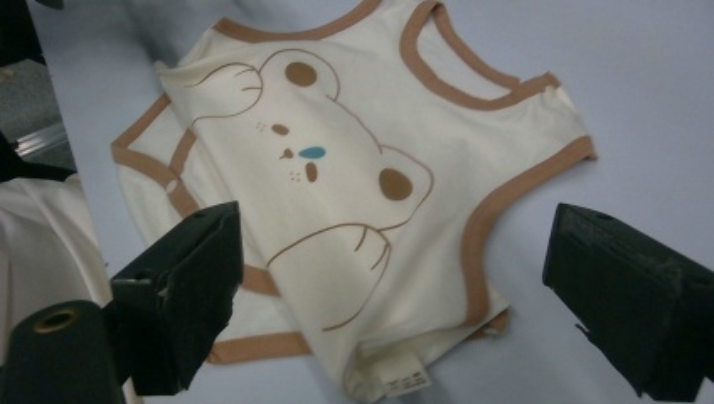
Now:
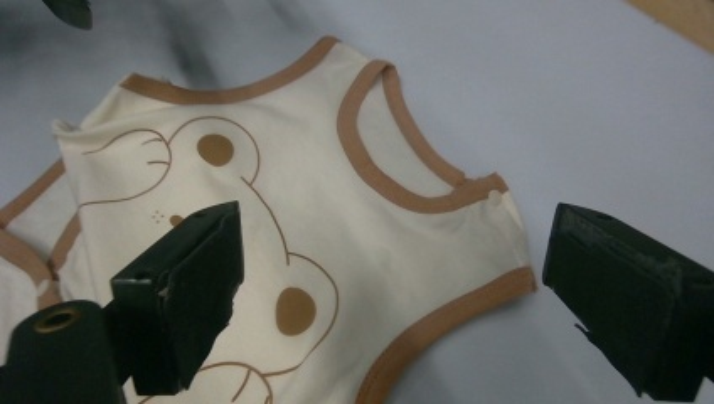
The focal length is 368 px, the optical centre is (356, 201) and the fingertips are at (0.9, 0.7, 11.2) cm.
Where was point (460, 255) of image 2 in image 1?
[527, 136]
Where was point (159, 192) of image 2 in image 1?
[257, 109]
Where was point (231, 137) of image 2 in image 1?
[312, 64]
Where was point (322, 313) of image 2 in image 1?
[418, 185]
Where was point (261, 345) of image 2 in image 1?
[373, 209]
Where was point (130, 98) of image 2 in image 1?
[221, 39]
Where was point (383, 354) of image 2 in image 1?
[476, 209]
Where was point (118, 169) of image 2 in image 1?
[218, 95]
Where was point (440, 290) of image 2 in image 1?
[514, 163]
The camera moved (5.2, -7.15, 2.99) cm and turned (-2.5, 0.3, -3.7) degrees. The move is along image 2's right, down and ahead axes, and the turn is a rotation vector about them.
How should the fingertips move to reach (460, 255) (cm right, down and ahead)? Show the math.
Match in image 1: (527, 136)
Lens distortion: small
Without the rotation = (527, 136) rotated by (2.5, -0.3, 3.7) degrees = (530, 131)
Parallax in y = 131 - 255 = -124 px
Pixels from centre = 131 - 201 = -70 px
Depth = (focal length * move down - pixels from centre * move ahead) / parallax = (368 * (-7.15) - (-70) * 2.99) / (-124) = (-2631.2 - (-209.3)) / (-124) = -2421.9 / (-124) = 19.5 cm
Right of the camera = (x - centre x) * depth / focal length = (460 - 356) * 19.5 / 368 = 5.5 cm
Down from the camera = (y - centre y) * depth / focal length = (255 - 201) * 19.5 / 368 = 2.9 cm
Offset = (right, down, depth) - fingertips = (5.5, 2.9, 19.5) - (0.9, 0.7, 11.2) = (4.6, 2.2, 8.3) cm
Between the fingers? no
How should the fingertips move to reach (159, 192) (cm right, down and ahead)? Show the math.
Match in image 1: (257, 109)
Lens distortion: small
Without the rotation = (257, 109) rotated by (2.5, -0.3, 3.7) degrees = (260, 85)
Parallax in y = 85 - 192 = -107 px
Pixels from centre = 85 - 201 = -116 px
Depth = (focal length * move down - pixels from centre * move ahead) / parallax = (368 * (-7.15) - (-116) * 2.99) / (-107) = (-2631.2 - (-346.84)) / (-107) = -2284.36 / (-107) = 21.3 cm
Right of the camera = (x - centre x) * depth / focal length = (159 - 356) * 21.3 / 368 = -11.4 cm
Down from the camera = (y - centre y) * depth / focal length = (192 - 201) * 21.3 / 368 = -0.5 cm
Offset = (right, down, depth) - fingertips = (-11.4, -0.5, 21.3) - (0.9, 0.7, 11.2) = (-12.3, -1.2, 10.1) cm
Between the fingers? no
